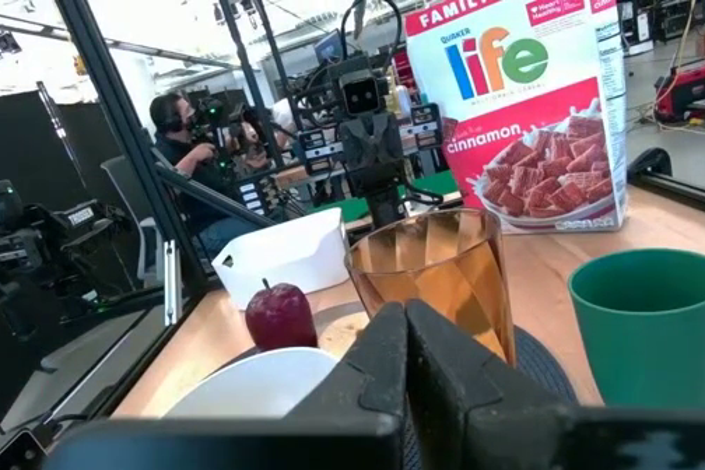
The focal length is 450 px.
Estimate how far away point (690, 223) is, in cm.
51.1
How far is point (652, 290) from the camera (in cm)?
28.7
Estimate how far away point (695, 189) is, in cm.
56.2
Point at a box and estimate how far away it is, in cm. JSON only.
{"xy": [516, 62], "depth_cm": 52.4}
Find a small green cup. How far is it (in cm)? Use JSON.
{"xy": [651, 293], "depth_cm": 28.8}
